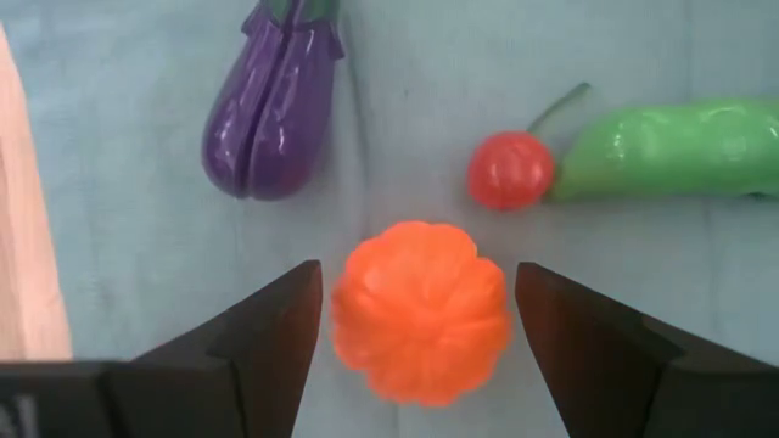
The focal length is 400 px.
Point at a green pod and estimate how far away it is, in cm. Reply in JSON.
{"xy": [676, 149], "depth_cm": 10.4}
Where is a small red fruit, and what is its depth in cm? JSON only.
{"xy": [511, 170], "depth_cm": 11.1}
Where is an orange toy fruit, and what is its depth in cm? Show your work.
Pixel: (419, 309)
Edges: (355, 248), (487, 380)
Span in pixels = sqrt((487 - 355)^2 + (380 - 248)^2) = 187 px
Actual span ≈ 4.9 cm
Depth = focal length * actual span / span in pixels = 400 * 4.9 / 187 = 10.5 cm
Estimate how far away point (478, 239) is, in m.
0.13
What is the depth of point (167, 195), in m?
0.13
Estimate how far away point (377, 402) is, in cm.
12.9
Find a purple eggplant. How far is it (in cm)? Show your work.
Pixel: (270, 104)
Edges: (226, 79), (330, 112)
Span in pixels = sqrt((330 - 226)^2 + (112 - 79)^2) = 109 px
Actual span ≈ 2.9 cm
Depth = focal length * actual span / span in pixels = 400 * 2.9 / 109 = 10.6 cm
